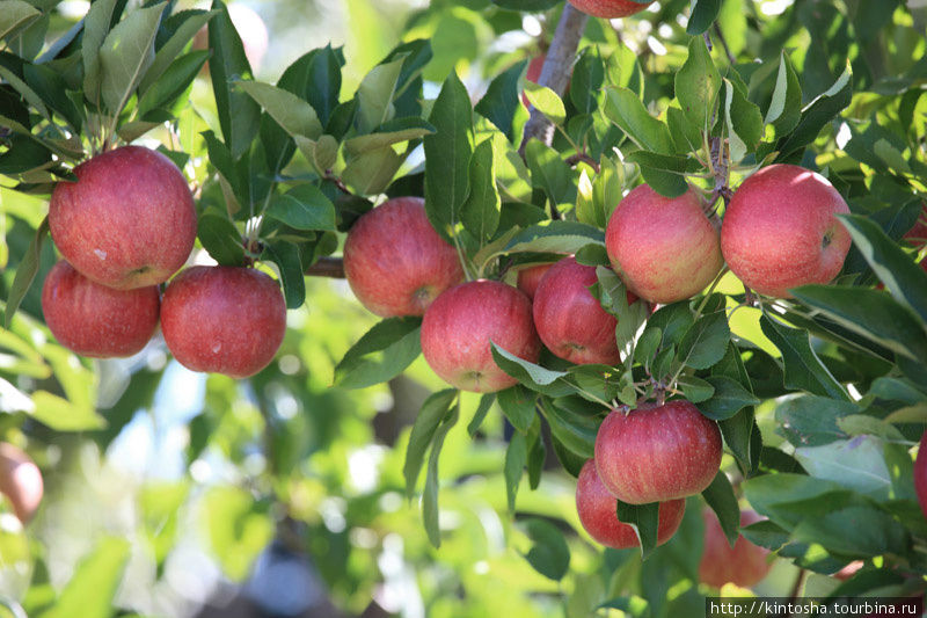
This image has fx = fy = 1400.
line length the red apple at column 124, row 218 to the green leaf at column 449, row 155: 7.1 inches
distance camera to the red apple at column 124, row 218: 29.7 inches
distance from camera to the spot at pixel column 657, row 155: 27.0 inches
